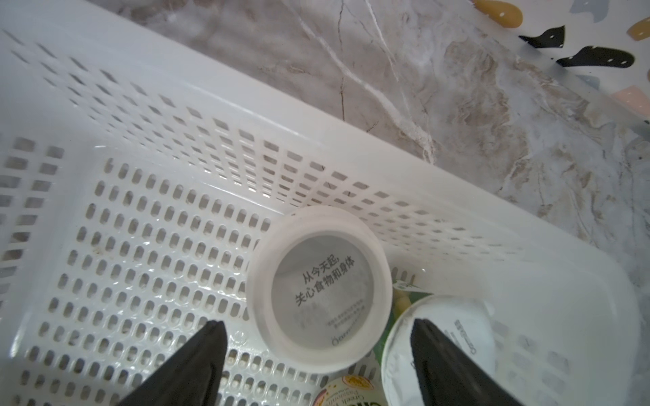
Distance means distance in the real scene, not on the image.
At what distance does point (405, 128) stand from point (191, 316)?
22.2 centimetres

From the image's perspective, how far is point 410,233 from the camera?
0.137 m

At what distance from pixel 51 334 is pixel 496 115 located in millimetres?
389

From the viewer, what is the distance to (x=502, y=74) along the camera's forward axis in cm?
21.7

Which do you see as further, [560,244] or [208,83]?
[560,244]

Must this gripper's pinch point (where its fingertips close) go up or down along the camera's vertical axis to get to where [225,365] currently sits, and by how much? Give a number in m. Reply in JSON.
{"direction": "down", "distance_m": 0.063}

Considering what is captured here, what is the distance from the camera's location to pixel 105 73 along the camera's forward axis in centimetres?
8.5

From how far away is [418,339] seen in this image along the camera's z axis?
95 mm

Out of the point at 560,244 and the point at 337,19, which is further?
the point at 337,19

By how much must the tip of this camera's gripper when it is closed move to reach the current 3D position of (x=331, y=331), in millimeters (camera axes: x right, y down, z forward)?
(5, 6, 12)

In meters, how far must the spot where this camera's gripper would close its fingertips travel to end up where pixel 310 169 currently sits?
0.065

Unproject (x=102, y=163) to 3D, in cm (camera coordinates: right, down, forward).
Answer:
(-15.3, -2.5, 15.9)

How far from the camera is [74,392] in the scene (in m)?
0.156

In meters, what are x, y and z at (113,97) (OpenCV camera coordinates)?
(-0.091, -0.043, 0.100)

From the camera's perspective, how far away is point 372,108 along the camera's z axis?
196 millimetres

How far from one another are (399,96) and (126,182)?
0.223 m

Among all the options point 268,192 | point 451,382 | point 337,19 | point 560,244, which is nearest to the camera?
point 451,382

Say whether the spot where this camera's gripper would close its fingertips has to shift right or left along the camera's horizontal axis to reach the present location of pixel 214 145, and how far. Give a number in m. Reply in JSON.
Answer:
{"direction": "left", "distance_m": 0.052}

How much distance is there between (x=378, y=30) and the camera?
0.197 meters

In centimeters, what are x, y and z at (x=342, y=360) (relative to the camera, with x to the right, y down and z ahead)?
(1.0, 6.6, 10.2)

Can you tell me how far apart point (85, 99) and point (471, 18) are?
31.3 cm

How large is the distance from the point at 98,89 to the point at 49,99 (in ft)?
0.167

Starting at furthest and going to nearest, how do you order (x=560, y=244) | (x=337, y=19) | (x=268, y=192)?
(x=337, y=19), (x=268, y=192), (x=560, y=244)

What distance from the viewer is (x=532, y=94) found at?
222 millimetres

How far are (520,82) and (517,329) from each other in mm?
213

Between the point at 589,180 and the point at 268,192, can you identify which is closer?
the point at 268,192

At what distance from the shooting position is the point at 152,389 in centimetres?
6.0
